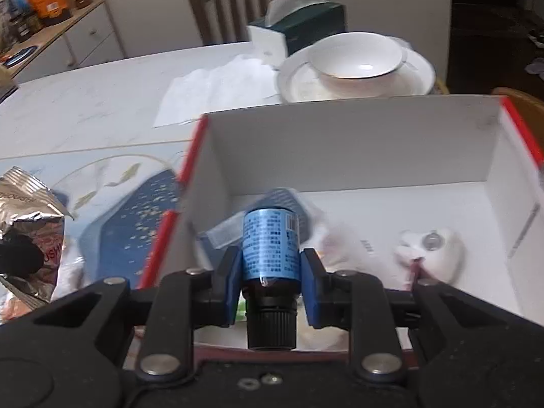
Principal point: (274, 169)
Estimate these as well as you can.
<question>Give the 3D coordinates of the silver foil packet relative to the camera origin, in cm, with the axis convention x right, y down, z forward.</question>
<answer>(-15.4, 2.2, 19.1)</answer>
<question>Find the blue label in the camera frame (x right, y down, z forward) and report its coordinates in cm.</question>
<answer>(0.0, 3.1, 13.8)</answer>
